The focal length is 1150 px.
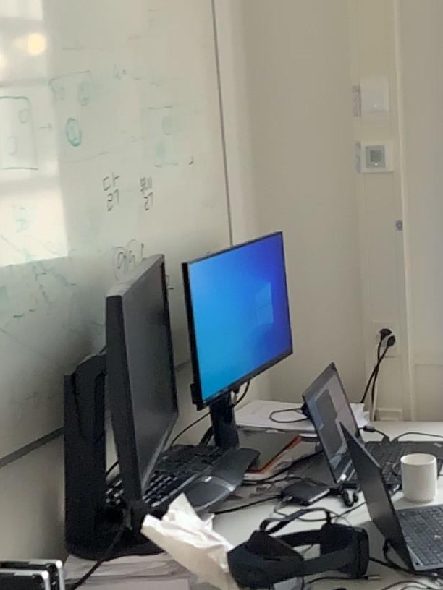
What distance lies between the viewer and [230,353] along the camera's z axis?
3.09 m

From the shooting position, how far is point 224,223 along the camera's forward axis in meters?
3.11

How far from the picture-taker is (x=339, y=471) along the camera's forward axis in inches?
106

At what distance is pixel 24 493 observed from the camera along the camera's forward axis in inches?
85.4

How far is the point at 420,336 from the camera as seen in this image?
10.3 feet

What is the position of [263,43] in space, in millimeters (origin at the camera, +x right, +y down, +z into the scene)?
(118, -703, 3251)

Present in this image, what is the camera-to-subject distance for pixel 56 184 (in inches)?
90.5

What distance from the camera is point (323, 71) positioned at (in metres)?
3.19

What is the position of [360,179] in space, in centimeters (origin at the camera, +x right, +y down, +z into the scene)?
(39, -32, 317)

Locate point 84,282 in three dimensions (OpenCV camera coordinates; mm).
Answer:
(-282, -25, 2406)

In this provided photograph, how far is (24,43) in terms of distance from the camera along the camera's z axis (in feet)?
7.19

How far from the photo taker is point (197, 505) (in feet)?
7.95
